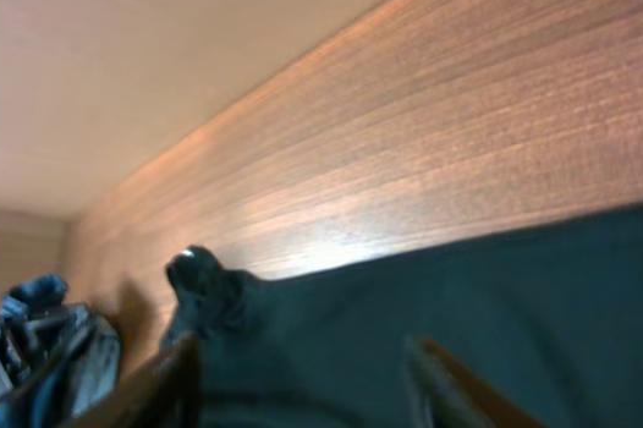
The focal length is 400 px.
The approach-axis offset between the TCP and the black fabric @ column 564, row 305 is 96 mm.
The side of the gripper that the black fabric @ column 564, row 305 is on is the right.
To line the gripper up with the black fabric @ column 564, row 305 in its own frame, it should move 133 mm to the right and 62 mm down.
